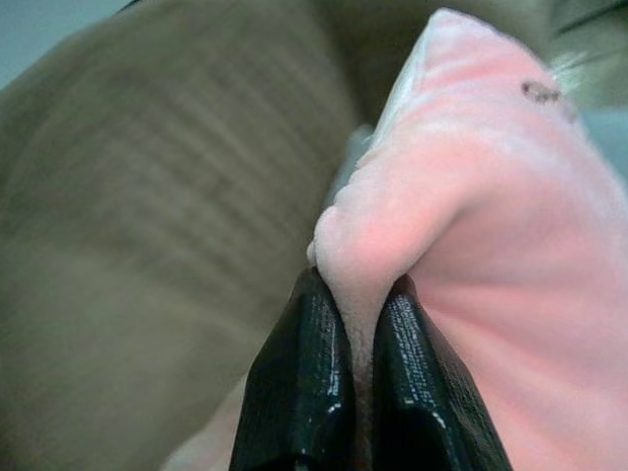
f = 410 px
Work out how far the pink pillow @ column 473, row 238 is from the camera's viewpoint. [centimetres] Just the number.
10.2
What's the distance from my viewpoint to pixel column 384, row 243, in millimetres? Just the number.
78
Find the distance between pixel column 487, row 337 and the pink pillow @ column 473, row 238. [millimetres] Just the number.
25
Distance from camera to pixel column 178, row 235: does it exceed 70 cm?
no
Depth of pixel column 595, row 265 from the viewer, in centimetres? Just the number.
11.7
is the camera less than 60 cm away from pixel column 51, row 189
yes
